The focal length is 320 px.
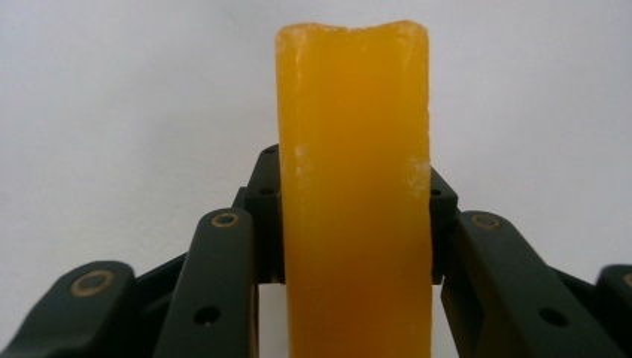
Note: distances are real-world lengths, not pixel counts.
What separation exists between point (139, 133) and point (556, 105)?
0.649ft

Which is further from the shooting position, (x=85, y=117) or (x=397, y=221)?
(x=85, y=117)

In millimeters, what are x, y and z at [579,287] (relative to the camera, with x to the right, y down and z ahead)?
(54, 22, 65)

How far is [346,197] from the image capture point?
0.238 ft

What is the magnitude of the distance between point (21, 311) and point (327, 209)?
0.158 metres

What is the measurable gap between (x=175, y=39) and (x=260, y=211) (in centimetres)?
11.2

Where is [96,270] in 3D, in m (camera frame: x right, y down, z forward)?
(-0.042, 0.018, 0.061)

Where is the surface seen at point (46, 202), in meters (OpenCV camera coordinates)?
(-0.121, 0.011, 0.145)

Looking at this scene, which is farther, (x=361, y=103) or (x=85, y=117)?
(x=85, y=117)

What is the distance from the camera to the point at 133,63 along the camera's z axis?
150 mm

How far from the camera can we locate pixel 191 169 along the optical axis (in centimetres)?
14.8

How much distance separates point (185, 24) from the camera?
0.152 m

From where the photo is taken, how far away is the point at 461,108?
153 mm

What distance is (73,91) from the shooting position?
149 millimetres

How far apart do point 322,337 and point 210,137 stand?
10.4 cm

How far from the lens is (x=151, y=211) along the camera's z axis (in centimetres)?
14.6

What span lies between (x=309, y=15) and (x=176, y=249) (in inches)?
4.92

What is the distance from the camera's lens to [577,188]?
152mm

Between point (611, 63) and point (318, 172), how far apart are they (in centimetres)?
17.4

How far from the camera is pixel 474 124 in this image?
0.502 feet

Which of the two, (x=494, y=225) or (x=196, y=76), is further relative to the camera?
(x=196, y=76)
